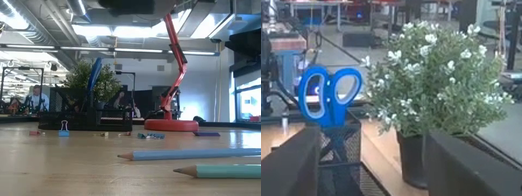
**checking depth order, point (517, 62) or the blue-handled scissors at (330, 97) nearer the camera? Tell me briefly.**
That would be the blue-handled scissors at (330, 97).

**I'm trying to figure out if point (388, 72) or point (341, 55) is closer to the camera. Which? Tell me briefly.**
That's point (388, 72).

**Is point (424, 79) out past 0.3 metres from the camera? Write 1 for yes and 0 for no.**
1

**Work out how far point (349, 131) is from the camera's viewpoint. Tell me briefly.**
It's about 0.47 metres away.

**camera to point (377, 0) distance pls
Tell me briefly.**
About 4.46 metres.

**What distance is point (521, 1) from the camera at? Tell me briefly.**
Approximately 3.73 metres.

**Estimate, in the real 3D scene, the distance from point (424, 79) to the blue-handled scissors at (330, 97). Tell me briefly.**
approx 0.12 metres

